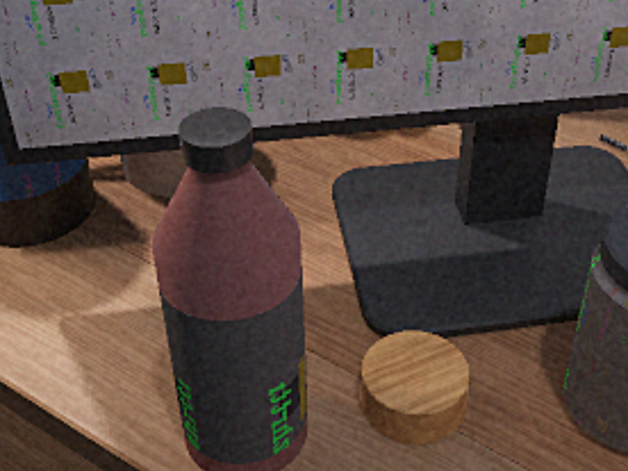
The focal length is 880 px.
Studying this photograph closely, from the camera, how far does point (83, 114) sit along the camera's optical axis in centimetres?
48.9

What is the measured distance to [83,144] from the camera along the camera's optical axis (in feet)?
1.648

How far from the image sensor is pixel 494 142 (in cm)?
55.4

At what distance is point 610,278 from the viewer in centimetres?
41.6

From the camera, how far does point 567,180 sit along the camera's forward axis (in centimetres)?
63.1

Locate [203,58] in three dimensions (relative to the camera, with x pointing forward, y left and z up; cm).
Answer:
(47.7, 6.0, 9.7)

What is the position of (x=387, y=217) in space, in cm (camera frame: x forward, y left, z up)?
(60.4, -5.1, 1.3)

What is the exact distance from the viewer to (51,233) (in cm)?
60.4

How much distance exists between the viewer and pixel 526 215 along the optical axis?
0.598 m

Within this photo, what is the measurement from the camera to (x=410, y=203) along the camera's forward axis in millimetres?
615

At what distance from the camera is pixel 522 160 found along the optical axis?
0.567m
